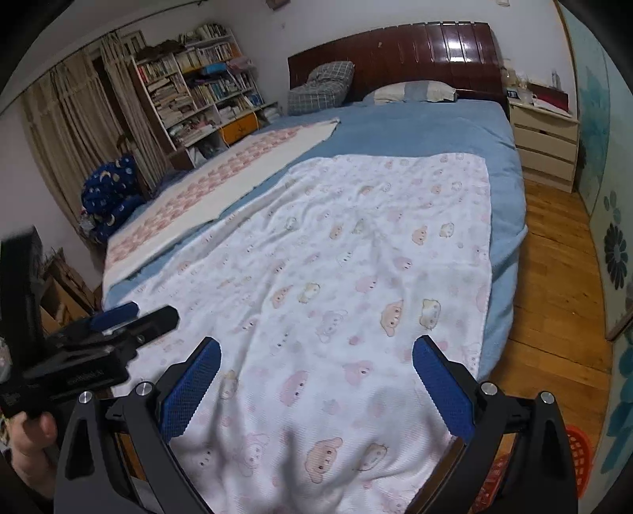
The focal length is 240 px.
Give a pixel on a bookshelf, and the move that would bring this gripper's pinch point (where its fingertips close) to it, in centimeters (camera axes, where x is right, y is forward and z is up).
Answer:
(198, 87), offset (-114.0, 151.5, 179.6)

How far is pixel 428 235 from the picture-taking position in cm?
29.6

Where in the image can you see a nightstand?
(546,142)

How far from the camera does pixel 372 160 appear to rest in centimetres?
57.2

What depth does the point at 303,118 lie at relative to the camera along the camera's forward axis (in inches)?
56.86

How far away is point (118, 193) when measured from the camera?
124.9 centimetres

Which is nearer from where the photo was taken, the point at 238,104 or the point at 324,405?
the point at 324,405

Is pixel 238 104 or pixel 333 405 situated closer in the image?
pixel 333 405

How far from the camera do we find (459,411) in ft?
0.214

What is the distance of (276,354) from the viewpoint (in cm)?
21.7

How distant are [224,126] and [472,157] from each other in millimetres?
2099

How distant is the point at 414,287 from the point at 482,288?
0.251 feet

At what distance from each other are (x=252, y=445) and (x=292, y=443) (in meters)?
0.032

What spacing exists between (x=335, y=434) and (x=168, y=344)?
0.245m

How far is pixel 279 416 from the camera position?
162 mm

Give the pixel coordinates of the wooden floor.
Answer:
(554, 277)

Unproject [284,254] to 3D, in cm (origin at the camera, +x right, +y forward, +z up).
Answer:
(-5.1, 38.2, 2.5)

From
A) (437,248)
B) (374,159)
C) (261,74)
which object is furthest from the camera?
(261,74)

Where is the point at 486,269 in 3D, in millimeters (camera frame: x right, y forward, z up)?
(184, 220, 1)

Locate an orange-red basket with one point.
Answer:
(578, 455)

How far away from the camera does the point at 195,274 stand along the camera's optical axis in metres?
0.424
